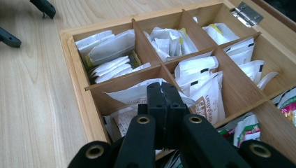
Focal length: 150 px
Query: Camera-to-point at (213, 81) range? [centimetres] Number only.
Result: 16.1
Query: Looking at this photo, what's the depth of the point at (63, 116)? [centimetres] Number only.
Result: 18.4
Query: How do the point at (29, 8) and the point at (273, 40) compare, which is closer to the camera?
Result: point at (273, 40)
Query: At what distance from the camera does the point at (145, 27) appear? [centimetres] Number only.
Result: 18.7
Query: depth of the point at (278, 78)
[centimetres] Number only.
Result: 18.0
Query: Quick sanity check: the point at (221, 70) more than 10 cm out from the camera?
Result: Yes.
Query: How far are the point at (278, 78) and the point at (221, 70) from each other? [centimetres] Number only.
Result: 7.7
